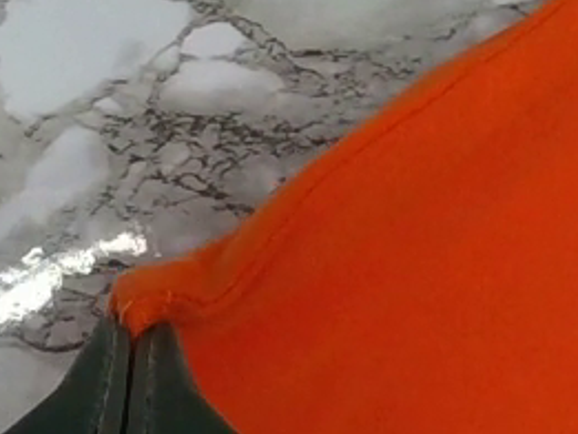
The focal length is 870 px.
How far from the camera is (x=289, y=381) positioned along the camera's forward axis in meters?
0.23

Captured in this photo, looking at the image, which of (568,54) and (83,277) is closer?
(83,277)

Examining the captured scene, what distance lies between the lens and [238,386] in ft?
0.74

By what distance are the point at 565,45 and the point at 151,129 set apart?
12.2 cm

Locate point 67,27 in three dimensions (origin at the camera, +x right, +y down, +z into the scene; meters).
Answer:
(-0.063, -0.054, 0.241)

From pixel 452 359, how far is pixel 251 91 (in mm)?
94

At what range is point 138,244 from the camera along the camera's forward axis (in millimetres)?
240

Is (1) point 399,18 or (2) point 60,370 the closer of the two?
(2) point 60,370

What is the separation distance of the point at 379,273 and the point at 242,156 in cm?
5.0

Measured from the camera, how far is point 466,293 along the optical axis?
0.25m

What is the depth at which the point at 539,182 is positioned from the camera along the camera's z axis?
25.6cm

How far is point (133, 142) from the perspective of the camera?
242mm

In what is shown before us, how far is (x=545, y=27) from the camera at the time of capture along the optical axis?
0.854ft

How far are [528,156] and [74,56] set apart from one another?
132 mm

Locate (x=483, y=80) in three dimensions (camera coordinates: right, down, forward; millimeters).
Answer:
(54, -38, 254)

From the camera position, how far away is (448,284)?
24.7cm

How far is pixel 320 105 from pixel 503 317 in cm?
7.9

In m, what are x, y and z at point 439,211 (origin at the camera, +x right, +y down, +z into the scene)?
(0.041, -0.001, 0.249)

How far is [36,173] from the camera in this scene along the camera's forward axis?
0.24 meters

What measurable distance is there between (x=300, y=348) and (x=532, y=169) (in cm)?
8.5
